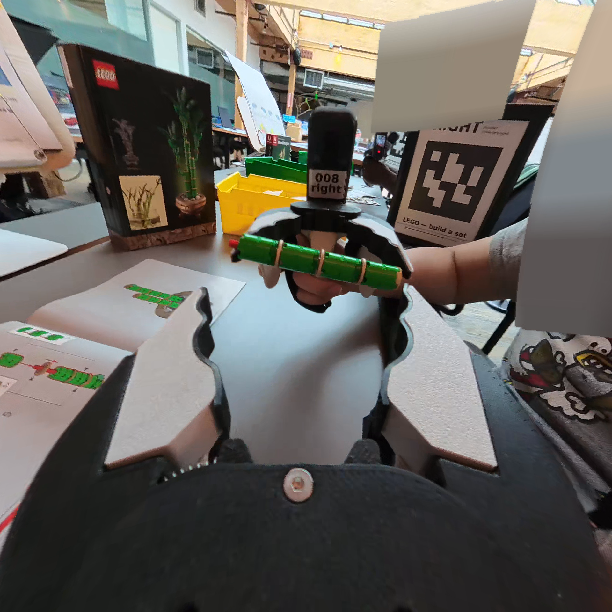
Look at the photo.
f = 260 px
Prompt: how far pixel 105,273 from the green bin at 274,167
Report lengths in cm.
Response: 61 cm

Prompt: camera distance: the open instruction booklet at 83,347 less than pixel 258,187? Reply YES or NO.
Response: YES

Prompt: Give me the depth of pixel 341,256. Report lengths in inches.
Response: 6 in

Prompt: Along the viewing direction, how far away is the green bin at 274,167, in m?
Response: 0.81 m

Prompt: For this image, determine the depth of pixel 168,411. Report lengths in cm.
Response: 7 cm

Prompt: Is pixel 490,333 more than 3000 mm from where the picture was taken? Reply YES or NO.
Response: NO

